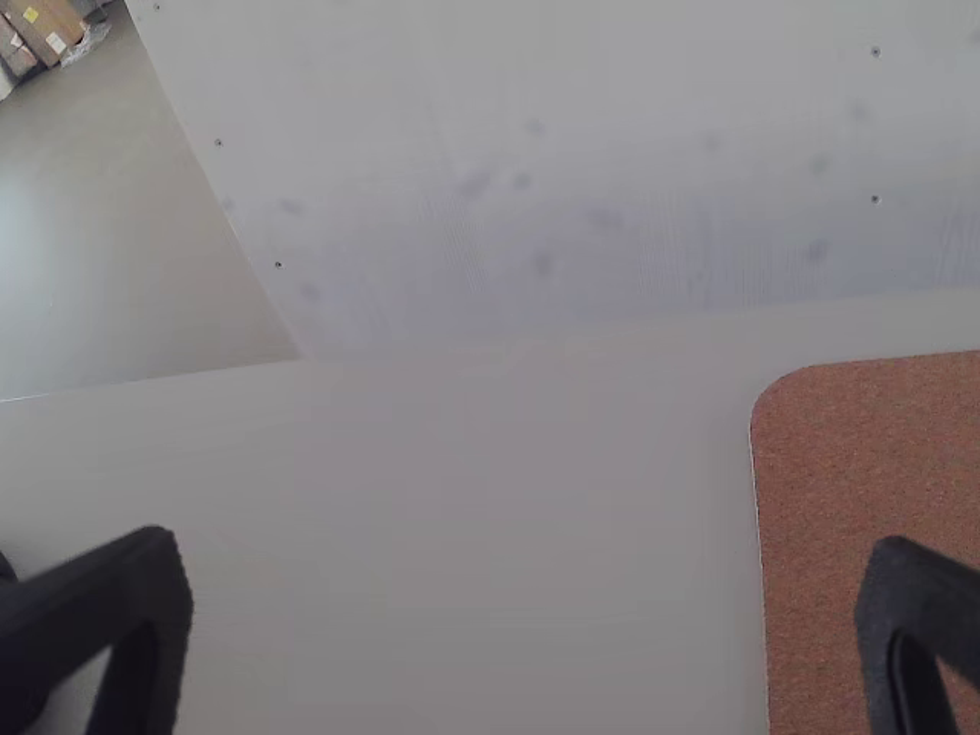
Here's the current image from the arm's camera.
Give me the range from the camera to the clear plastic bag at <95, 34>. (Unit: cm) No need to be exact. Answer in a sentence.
From the lens, the clear plastic bag at <95, 34> is about 414 cm away.
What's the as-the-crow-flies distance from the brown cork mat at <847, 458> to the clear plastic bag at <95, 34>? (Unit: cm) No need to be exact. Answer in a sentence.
Between the brown cork mat at <847, 458> and the clear plastic bag at <95, 34>, the distance is 521 cm.
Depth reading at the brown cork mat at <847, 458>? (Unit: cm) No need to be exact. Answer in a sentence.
The distance from the camera to the brown cork mat at <847, 458> is 35 cm.
